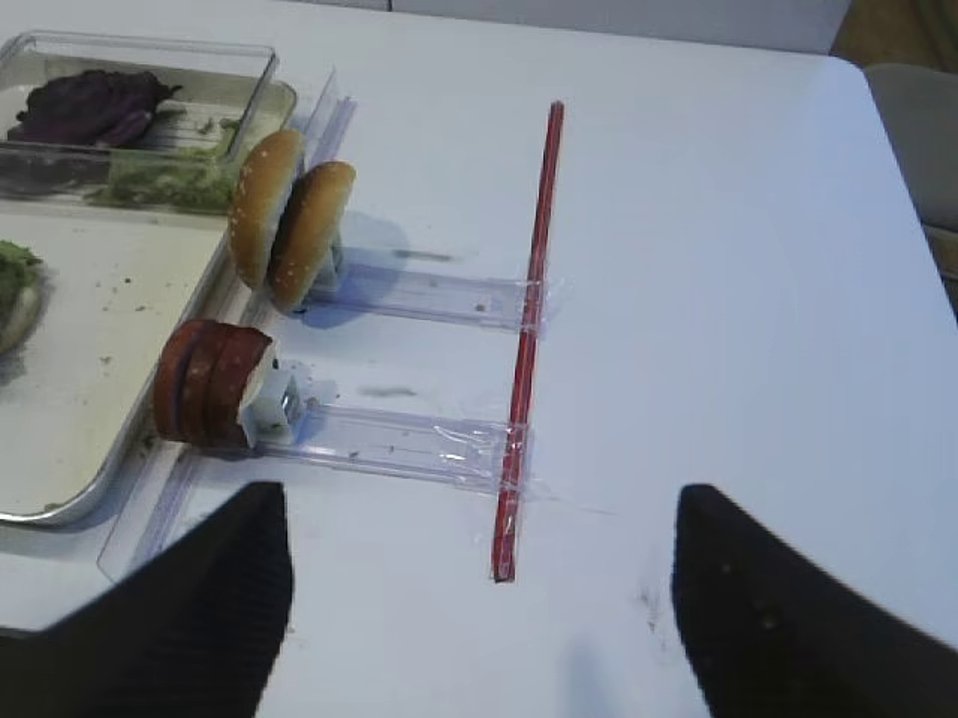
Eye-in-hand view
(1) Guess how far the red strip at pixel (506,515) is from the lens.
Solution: Approx. 14.6 inches.
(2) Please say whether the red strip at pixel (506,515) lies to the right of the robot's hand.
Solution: Yes.
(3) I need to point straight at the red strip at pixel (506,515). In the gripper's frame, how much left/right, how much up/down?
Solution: Right by 0.5 inches / down by 5.8 inches.
